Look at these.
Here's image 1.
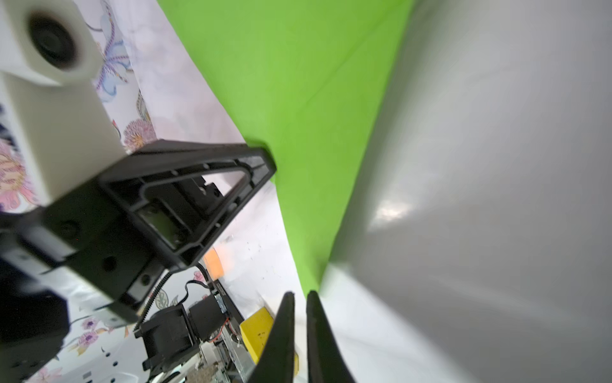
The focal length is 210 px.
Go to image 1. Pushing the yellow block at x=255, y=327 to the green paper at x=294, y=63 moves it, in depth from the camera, closer
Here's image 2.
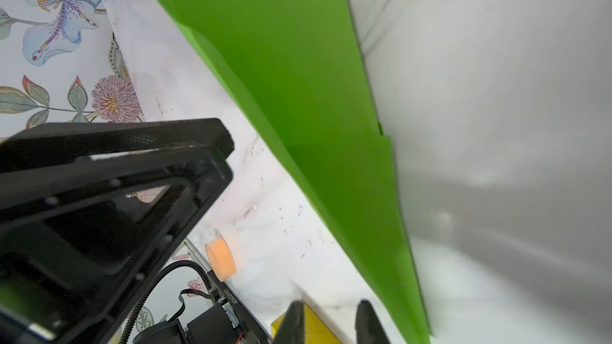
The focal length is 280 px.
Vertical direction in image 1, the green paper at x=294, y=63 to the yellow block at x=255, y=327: down.
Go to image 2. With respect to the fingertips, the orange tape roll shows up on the left side of the frame.
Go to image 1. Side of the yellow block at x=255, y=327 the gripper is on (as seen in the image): right
